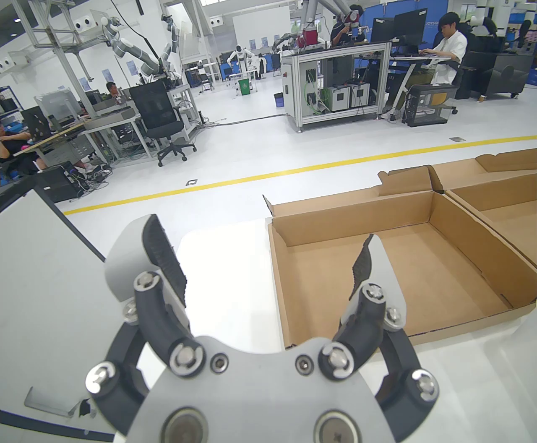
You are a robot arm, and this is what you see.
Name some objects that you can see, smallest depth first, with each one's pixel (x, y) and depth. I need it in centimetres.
1. brown cardboard box: [456, 275], 29.3 cm
2. white desk: [230, 293], 35.0 cm
3. black computer monitor: [409, 27], 213.9 cm
4. white desk: [414, 61], 236.0 cm
5. black computer monitor: [383, 30], 250.3 cm
6. black computer tower: [58, 183], 252.6 cm
7. black office chair: [456, 82], 257.6 cm
8. black office chair: [158, 116], 278.2 cm
9. black computer monitor: [94, 96], 377.4 cm
10. blue trash bin: [278, 97], 401.7 cm
11. green trash bin: [244, 84], 539.5 cm
12. black office chair: [207, 84], 587.5 cm

